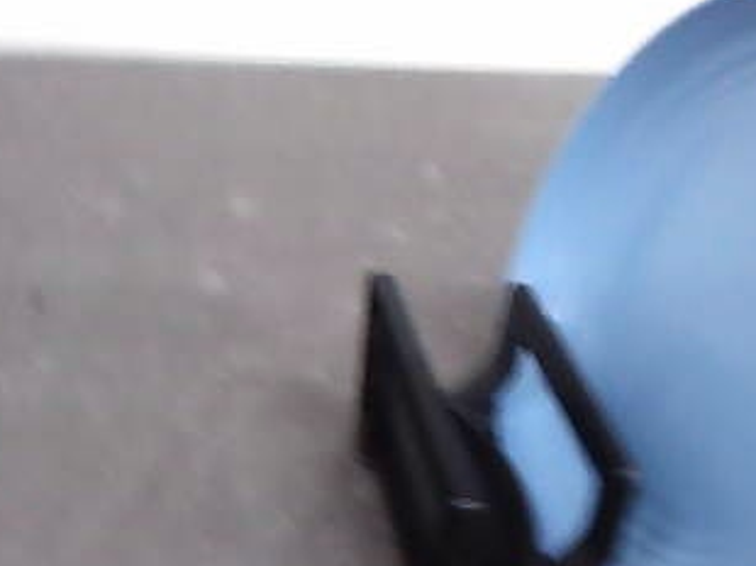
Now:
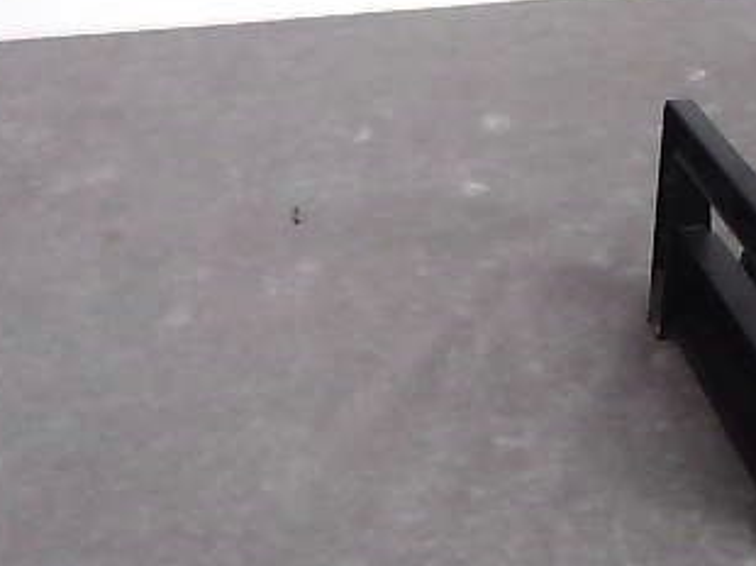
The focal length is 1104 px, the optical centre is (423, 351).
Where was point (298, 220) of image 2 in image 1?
[39, 306]
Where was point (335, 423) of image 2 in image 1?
[57, 544]
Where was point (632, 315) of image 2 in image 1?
[342, 440]
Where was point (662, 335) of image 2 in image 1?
[365, 463]
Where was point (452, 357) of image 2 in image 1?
[174, 476]
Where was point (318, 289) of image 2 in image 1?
[53, 390]
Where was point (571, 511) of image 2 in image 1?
out of view
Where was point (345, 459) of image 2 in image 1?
out of view
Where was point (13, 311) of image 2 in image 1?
out of view
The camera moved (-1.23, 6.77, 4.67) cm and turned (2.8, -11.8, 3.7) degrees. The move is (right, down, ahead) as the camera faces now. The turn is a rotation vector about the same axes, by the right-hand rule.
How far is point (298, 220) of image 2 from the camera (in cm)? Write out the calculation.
In image 1: (39, 306)
Lens distortion: small
With the camera's turn undone = (39, 306) rotated by (-2.8, 11.8, -3.7) degrees = (280, 378)
Disparity in y = 378 - 220 = 158 px
Pixels from centre = 378 - 351 = 27 px
Depth = (focal length · move down - pixels from centre · move ahead) / disparity = (1104 · 6.77 - 27 · 4.67) / 158 = (7474.08 - 126.09) / 158 = 7347.99 / 158 = 46.5 cm
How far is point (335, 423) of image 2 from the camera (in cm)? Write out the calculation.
In image 1: (57, 544)
Lens distortion: small
With the camera's turn undone = (57, 544) rotated by (-2.8, 11.8, -3.7) degrees = (308, 606)
Disparity in y = 606 - 423 = 183 px
Pixels from centre = 606 - 351 = 255 px
Depth = (focal length · move down - pixels from centre · move ahead) / disparity = (1104 · 6.77 - 255 · 4.67) / 183 = (7474.08 - 1190.85) / 183 = 6283.23 / 183 = 34.3 cm
